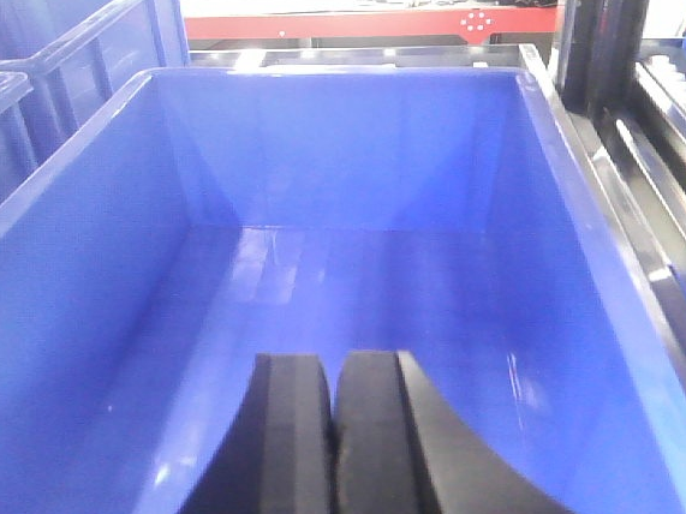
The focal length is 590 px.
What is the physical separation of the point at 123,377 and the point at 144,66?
511 mm

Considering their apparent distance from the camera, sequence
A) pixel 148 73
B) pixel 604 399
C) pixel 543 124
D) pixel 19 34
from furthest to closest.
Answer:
pixel 19 34 > pixel 148 73 > pixel 543 124 > pixel 604 399

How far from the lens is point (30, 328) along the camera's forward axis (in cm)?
36.7

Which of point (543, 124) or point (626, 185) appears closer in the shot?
point (543, 124)

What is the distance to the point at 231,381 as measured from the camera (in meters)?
0.467

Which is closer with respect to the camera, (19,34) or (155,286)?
(155,286)

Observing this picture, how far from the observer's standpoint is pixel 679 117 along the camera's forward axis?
0.742 m

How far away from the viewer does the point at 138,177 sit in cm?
50.5

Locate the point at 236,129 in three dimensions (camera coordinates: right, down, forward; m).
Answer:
(-0.102, -0.122, 0.562)

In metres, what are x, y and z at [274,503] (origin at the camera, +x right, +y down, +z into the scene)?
(-0.009, 0.031, 0.075)

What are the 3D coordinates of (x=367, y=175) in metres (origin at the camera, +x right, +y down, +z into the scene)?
(0.023, -0.080, 0.582)

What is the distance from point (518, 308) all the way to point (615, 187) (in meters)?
0.312

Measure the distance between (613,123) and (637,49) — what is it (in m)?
0.106

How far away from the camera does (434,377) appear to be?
463mm

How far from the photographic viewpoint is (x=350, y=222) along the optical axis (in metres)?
0.614

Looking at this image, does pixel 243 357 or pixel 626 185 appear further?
pixel 626 185

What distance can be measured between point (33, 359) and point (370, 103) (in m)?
0.341

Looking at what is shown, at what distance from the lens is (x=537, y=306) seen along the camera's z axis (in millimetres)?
403

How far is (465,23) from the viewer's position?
7.271 ft

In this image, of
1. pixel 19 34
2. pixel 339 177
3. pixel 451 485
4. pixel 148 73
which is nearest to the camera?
pixel 451 485

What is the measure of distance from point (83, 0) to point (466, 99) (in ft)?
2.353

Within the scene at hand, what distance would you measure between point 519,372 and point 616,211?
296mm

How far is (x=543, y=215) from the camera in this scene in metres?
0.397
